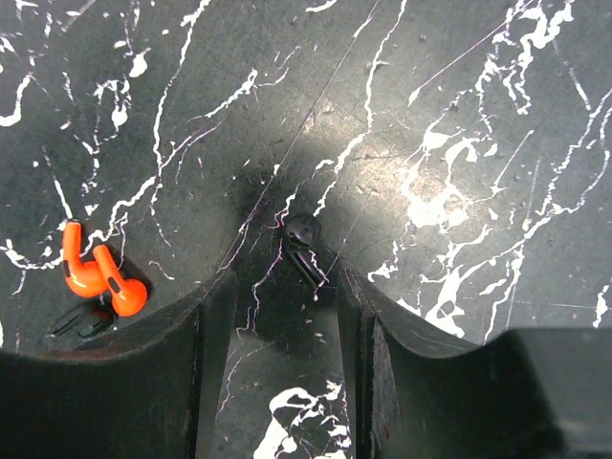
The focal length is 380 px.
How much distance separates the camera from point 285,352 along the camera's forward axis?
6.81 inches

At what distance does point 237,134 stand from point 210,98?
0.018 m

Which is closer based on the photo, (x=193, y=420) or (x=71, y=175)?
(x=193, y=420)

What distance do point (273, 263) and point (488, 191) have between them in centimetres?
9.6

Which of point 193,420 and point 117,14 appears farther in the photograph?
point 117,14

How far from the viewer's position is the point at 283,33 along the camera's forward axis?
148mm

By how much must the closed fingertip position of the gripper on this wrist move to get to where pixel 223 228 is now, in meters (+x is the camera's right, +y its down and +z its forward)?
(-0.028, -0.019, 0.014)

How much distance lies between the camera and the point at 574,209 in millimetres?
158

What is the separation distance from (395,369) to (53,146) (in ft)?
0.547

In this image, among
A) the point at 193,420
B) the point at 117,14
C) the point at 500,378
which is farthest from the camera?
the point at 117,14

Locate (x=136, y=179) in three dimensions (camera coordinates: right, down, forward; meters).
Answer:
(-0.073, -0.023, 0.161)

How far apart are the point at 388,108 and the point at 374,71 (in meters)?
0.016

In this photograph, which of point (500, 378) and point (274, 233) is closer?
point (500, 378)

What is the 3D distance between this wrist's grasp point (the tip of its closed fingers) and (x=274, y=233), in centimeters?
2.2

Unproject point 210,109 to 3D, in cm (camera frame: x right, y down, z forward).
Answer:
(-3.9, -5.1, 15.4)

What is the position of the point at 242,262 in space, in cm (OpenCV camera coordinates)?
(-2.8, 1.3, 16.6)

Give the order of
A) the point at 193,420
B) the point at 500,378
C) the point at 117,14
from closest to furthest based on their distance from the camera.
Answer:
the point at 500,378 < the point at 193,420 < the point at 117,14

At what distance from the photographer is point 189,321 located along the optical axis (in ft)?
0.295

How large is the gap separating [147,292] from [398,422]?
0.137 m

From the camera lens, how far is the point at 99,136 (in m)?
0.158

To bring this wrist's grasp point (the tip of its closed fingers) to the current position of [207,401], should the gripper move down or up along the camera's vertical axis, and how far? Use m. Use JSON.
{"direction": "down", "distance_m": 0.029}

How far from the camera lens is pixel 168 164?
0.522 feet

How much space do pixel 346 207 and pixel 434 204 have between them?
37 mm

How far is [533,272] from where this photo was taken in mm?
163

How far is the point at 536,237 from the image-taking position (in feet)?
0.526

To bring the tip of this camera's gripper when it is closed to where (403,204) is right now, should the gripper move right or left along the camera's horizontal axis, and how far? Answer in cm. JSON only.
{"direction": "right", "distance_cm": 4.9}

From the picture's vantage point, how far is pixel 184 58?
151mm
